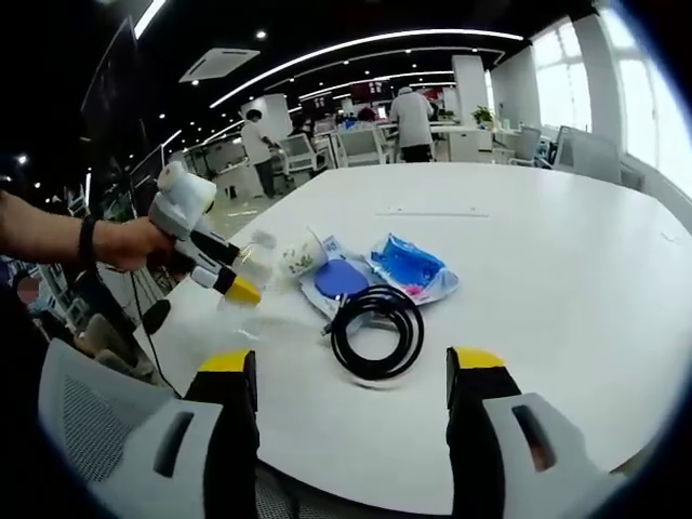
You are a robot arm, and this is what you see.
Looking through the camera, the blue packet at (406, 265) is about 353 mm away.
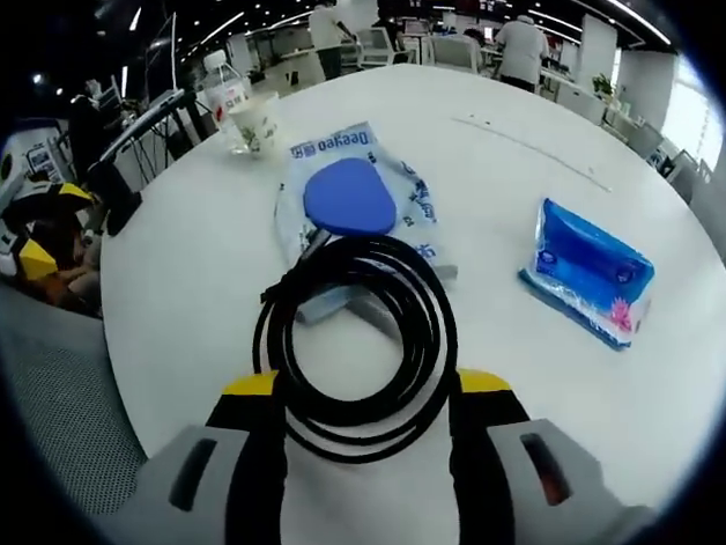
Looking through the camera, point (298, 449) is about 108 mm away.
